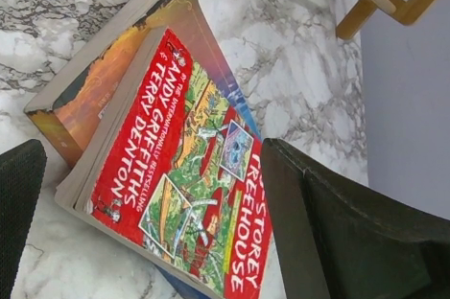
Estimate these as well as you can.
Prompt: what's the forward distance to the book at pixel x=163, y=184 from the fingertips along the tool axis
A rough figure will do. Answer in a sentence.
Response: Measured along the approach axis, the fingertips are short of the book at pixel x=163, y=184 by 4 centimetres.

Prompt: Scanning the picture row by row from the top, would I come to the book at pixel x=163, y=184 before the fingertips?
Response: No.

